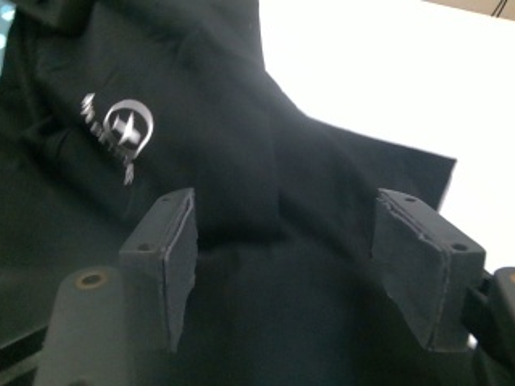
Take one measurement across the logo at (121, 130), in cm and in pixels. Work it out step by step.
Actual size ≈ 2.6 cm
Edge pixels: (103, 142), (150, 113)
Apparent size = sqrt((150 - 103)^2 + (142 - 113)^2) = 55 px
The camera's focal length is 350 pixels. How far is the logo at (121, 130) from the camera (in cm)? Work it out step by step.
Depth = focal length * actual size / apparent size = 350 * 2.6 / 55 = 16.5 cm
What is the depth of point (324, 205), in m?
0.169
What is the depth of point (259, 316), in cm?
13.0
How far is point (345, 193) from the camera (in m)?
0.174
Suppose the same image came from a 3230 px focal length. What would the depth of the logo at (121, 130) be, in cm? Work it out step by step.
Depth = focal length * actual size / apparent size = 3230 * 2.6 / 55 = 152.7 cm
